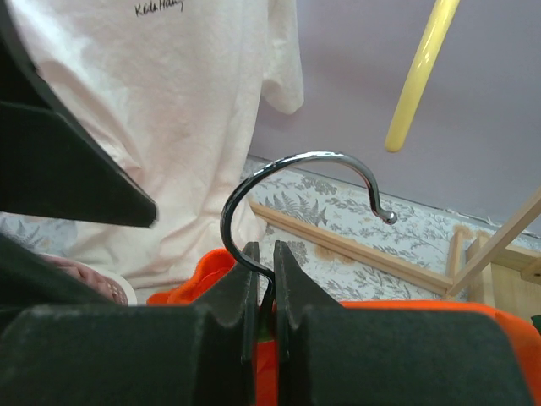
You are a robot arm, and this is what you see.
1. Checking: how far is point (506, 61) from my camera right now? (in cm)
It's about 49.8 centimeters away.
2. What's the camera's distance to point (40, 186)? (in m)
Roughly 0.150 meters from the viewpoint.
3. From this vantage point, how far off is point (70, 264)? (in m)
The depth is 0.457 meters.
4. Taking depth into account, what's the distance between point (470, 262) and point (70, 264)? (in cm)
That's roughly 58.0 centimeters.
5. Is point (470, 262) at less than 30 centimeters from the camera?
no
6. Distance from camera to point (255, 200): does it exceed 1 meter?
no
